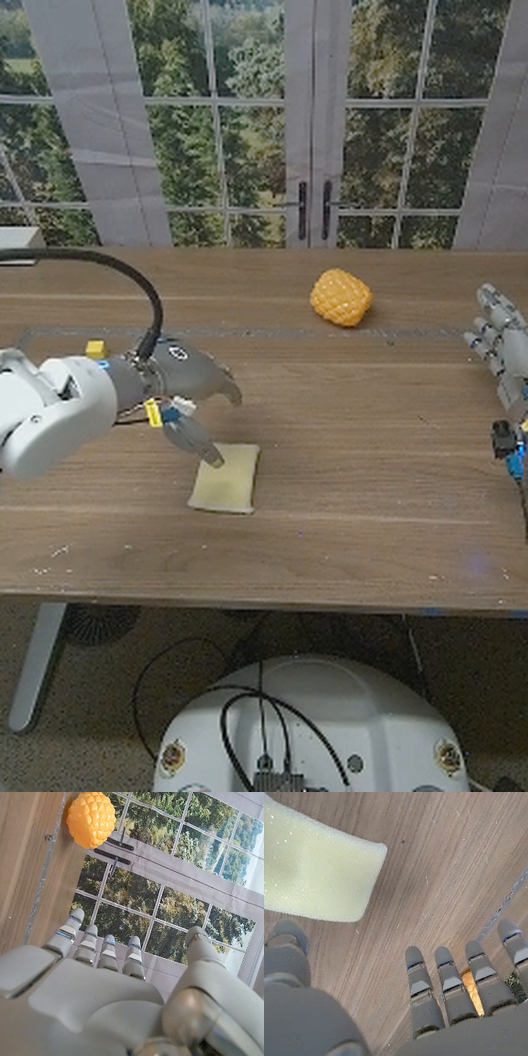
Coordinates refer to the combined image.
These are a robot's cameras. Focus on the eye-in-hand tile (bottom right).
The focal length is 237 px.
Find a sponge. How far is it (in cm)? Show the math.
Pixel: (306, 871)
Opposite edges: (281, 912), (316, 821)
Size in pixels = √((316 − 281)² + (912 − 821)²) = 97 px
True size ≈ 7.7 cm
Depth = focal length × true size / size in pixels = 237 × 7.7 / 97 = 18.8 cm
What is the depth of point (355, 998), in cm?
35.5
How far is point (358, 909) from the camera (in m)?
0.24
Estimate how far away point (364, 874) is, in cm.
21.9
